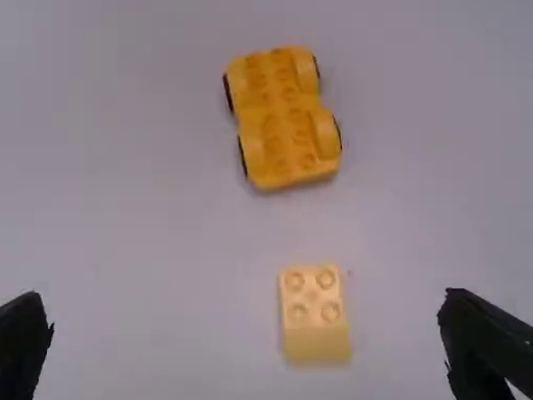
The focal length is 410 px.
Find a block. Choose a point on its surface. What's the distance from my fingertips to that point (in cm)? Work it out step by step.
Where the fingertips would meet: pixel (245, 313), depth ≈ 9.5 cm
Block: pixel (316, 314), depth ≈ 20.8 cm
Forward = object depth − fingertip depth = 20.8 − 9.5 = 11.3 cm
Right of the fingertips ≈ 3.7 cm
Down from the fingertips ≈ 4.2 cm
Distance = √(forward² + right² + down²) = √(11.3² + 3.7² + 4.2²) = 12.6 cm
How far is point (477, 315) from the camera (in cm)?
8.0
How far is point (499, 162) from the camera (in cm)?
24.2
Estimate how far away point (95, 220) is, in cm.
25.8
